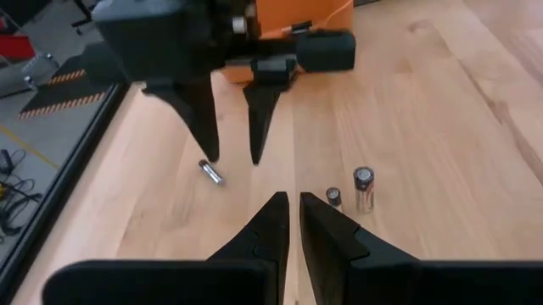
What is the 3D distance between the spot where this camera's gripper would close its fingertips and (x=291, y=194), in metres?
0.15

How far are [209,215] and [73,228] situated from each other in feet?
0.59

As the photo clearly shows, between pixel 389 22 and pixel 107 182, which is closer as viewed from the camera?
pixel 107 182

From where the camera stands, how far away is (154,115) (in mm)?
413

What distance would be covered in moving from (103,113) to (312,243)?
456 millimetres

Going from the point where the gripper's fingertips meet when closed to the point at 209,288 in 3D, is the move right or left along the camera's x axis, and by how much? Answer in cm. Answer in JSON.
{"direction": "left", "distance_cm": 1.8}

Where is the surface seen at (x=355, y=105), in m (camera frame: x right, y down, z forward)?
(0.091, -0.056, 0.307)

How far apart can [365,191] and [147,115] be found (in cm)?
35.0

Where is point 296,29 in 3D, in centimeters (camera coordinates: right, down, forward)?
(3.5, -19.3, 41.8)

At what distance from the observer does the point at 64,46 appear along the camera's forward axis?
3.40 m

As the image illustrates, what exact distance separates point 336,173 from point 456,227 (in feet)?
0.34

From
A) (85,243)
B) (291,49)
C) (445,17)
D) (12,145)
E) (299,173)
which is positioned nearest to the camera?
(291,49)

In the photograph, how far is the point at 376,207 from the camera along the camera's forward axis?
0.757ft

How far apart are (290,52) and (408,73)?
0.680 feet

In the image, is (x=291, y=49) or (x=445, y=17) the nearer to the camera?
(x=291, y=49)

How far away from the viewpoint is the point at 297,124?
1.036 ft

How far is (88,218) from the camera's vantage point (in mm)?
322

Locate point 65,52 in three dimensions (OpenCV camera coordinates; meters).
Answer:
(-2.488, -1.227, 3.253)

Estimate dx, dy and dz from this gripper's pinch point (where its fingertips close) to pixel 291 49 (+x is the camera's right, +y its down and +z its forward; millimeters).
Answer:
(1, -84, 59)

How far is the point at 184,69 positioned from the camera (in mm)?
133

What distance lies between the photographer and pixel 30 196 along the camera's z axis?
1810mm

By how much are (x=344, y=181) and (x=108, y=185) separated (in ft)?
0.96

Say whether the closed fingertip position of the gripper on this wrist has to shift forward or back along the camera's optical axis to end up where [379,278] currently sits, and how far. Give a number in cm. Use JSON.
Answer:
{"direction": "back", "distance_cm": 6.3}

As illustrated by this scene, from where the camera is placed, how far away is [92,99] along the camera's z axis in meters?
2.34

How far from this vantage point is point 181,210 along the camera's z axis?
11.35 inches

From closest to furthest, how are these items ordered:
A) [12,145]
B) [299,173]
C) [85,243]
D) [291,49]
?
[291,49]
[299,173]
[85,243]
[12,145]

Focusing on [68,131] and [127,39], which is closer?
[127,39]
